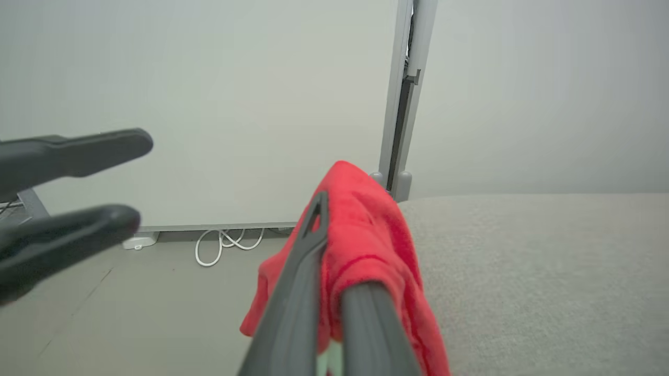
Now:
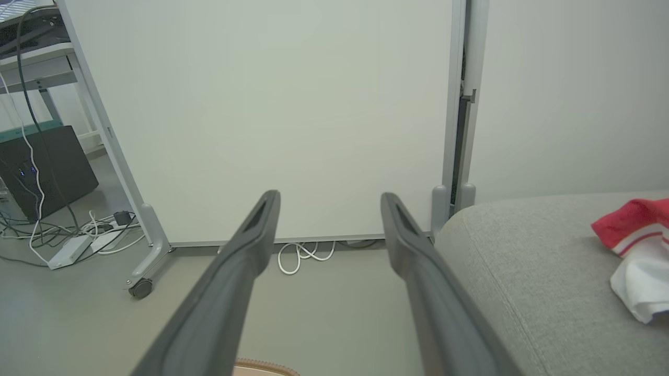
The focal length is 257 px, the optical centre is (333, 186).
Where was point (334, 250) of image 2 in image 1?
[262, 238]
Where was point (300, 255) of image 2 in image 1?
[222, 243]
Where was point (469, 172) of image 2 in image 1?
[406, 159]
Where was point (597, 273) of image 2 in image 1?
[527, 303]
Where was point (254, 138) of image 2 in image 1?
[157, 103]
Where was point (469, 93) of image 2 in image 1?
[413, 73]
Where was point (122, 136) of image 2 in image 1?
out of view
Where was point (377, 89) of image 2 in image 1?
[311, 56]
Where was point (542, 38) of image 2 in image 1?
[493, 21]
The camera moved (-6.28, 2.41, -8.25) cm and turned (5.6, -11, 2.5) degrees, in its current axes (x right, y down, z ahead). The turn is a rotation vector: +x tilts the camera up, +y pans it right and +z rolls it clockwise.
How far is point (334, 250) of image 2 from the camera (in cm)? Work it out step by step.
Match in image 1: (262, 238)
Lens distortion: small
With the camera's turn undone = (262, 238) rotated by (-5.6, 11, -2.5) degrees = (315, 265)
Parallax in x = 315 - 334 = -19 px
Pixels from centre = 315 - 333 = -18 px
Depth = (focal length * move right - pixels from centre * move ahead) / parallax = (257 * (-6.28) - (-18) * (-8.25)) / (-19) = (-1613.96 - 148.5) / (-19) = -1762.46 / (-19) = 92.8 cm
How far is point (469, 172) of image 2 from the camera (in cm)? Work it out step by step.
Match in image 1: (406, 159)
Lens distortion: small
With the camera's turn undone = (406, 159) rotated by (-5.6, 11, -2.5) degrees = (462, 179)
Parallax in x = 462 - 469 = -7 px, too small to triangulate
Depth ≈ 73.0 cm
